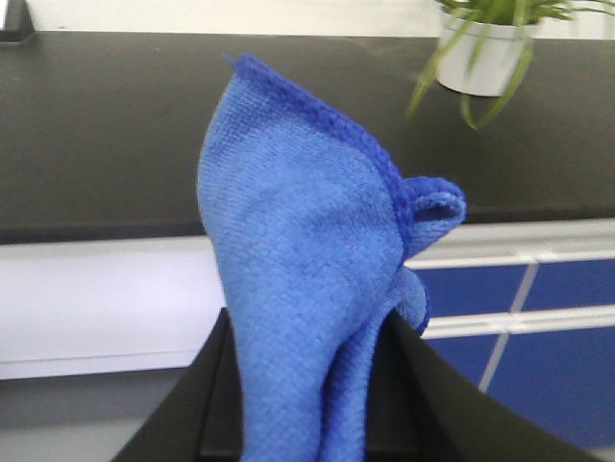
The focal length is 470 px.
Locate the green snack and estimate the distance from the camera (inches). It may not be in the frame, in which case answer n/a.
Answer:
n/a
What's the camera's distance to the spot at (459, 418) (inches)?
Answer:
2.8 in
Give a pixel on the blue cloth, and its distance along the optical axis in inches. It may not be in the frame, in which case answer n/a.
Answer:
(303, 232), 4.0 in
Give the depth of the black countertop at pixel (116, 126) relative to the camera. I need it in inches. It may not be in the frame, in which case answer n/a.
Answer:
27.9 in
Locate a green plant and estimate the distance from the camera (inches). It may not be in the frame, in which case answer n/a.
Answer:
(480, 53), 33.6 in
